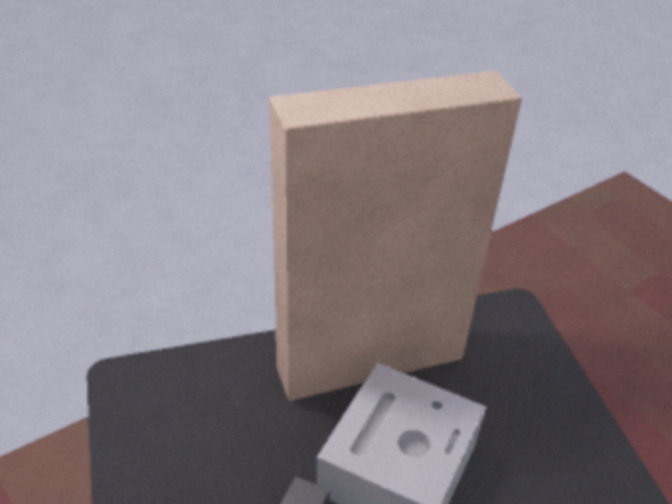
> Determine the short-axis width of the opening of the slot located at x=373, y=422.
0.01 m
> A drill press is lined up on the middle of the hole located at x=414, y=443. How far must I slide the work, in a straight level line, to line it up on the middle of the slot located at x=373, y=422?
0.03 m
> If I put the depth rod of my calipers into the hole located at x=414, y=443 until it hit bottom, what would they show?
0.01 m
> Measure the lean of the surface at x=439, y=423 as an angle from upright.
90°
